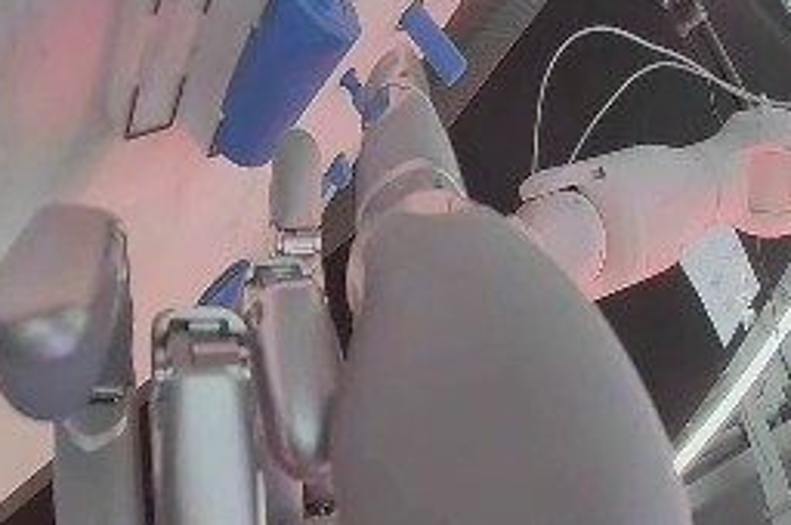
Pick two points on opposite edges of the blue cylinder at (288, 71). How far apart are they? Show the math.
True size ≈ 2.6 cm
Edge pixels: (244, 50), (319, 87)
Apparent size = √((319 - 244)² + (87 - 50)²) = 84 px
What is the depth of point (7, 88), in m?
0.08
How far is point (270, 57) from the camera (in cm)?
12.1
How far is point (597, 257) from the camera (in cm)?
33.1
